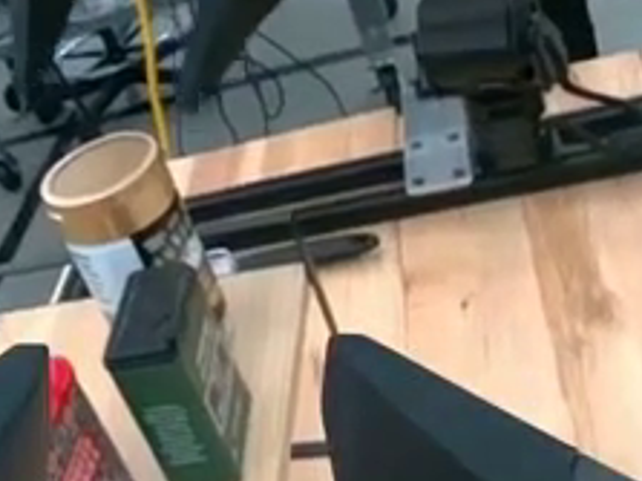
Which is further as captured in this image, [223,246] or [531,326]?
[223,246]

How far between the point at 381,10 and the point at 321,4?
2.258 feet

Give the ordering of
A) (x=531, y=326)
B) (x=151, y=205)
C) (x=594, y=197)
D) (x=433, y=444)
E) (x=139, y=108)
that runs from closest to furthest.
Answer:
(x=433, y=444) → (x=151, y=205) → (x=531, y=326) → (x=594, y=197) → (x=139, y=108)

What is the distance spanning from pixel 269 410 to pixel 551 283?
0.308m

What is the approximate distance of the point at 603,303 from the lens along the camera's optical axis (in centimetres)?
65.6

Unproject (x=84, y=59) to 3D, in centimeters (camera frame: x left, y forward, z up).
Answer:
(79.4, 305.1, 61.3)

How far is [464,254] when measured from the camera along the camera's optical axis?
28.87 inches

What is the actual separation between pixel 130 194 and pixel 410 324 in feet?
1.050

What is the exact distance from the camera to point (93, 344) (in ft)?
1.675

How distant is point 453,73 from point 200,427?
0.407 metres

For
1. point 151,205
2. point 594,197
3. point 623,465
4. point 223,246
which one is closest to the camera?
point 151,205

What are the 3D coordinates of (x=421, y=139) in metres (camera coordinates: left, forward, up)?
(-0.080, 0.831, 0.086)

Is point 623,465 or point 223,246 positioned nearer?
point 623,465

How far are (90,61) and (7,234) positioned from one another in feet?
2.452

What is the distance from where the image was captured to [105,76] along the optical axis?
299.5 cm

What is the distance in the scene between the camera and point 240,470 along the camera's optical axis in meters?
0.400

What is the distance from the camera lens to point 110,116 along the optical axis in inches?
120.00

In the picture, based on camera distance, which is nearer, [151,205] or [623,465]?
[151,205]

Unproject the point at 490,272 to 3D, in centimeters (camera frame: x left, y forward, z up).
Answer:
(-11.6, 71.1, -2.2)

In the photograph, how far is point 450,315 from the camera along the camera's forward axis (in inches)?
26.93

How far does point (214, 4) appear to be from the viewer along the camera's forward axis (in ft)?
1.181

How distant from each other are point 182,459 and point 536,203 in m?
0.452

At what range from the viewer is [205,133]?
2.718 meters
